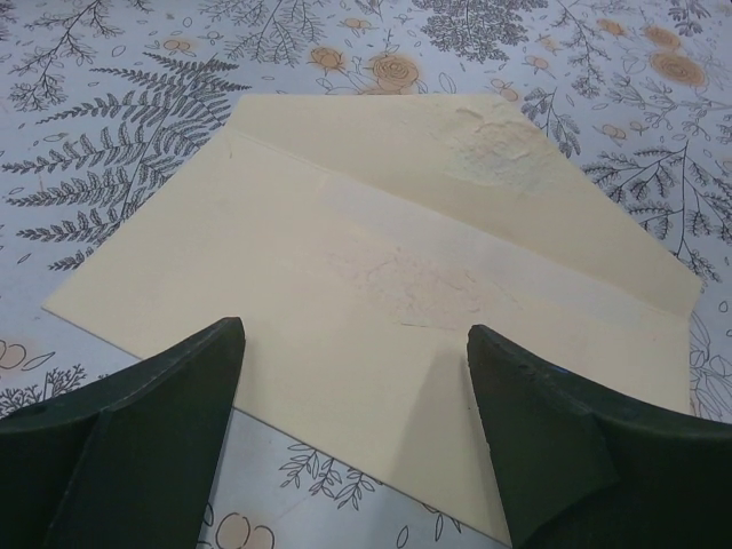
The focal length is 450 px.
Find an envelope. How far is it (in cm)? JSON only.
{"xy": [367, 228], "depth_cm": 18.7}
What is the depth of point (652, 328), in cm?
18.0
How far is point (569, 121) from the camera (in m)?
0.251
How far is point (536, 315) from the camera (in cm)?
17.5
